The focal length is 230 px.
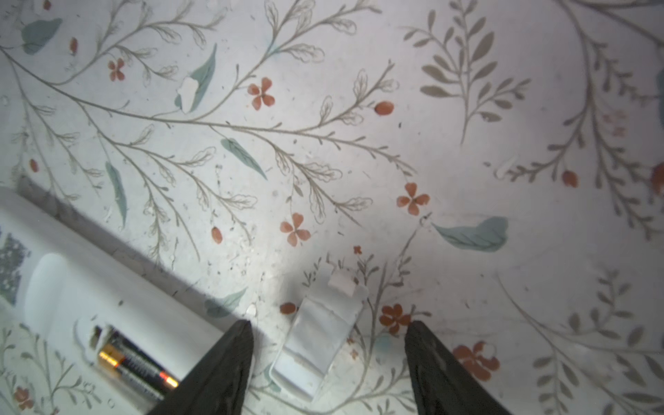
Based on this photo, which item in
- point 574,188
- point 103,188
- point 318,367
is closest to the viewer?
point 574,188

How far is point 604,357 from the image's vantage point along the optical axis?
0.088 meters

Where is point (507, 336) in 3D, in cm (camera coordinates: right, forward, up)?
(7.3, 9.4, -5.1)

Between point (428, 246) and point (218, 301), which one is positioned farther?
point (218, 301)

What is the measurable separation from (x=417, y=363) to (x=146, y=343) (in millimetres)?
116

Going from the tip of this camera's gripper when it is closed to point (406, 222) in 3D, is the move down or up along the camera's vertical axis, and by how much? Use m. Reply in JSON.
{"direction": "up", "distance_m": 0.042}

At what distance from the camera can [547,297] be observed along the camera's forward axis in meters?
0.091

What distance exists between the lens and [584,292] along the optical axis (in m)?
0.089

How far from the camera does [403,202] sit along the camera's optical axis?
3.94 inches

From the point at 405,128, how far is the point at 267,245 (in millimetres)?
81

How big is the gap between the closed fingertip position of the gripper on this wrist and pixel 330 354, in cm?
2.3

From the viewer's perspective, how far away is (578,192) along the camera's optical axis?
3.46 inches

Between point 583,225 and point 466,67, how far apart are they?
2.84 inches

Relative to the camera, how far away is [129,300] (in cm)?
10.9

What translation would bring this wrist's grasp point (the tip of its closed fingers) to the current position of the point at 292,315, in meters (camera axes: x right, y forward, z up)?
(-0.017, 0.018, -0.001)

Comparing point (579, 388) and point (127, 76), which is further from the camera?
point (127, 76)

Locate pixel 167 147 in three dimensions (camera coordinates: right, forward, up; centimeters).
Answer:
(-8.5, 12.1, 2.6)

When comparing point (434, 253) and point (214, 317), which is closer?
point (434, 253)

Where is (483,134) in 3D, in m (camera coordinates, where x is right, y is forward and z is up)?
(0.062, 0.093, 0.025)

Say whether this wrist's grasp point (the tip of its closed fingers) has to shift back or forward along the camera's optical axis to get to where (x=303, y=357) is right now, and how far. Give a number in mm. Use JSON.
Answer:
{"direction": "forward", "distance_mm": 17}

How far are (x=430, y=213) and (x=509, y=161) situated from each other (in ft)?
0.117

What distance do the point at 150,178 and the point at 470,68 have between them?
6.31 inches

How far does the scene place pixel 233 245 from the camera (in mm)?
116

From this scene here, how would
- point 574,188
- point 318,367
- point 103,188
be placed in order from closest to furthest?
1. point 574,188
2. point 318,367
3. point 103,188

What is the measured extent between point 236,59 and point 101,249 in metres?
0.126

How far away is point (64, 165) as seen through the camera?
135 millimetres

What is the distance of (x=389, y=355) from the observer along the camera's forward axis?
0.340ft
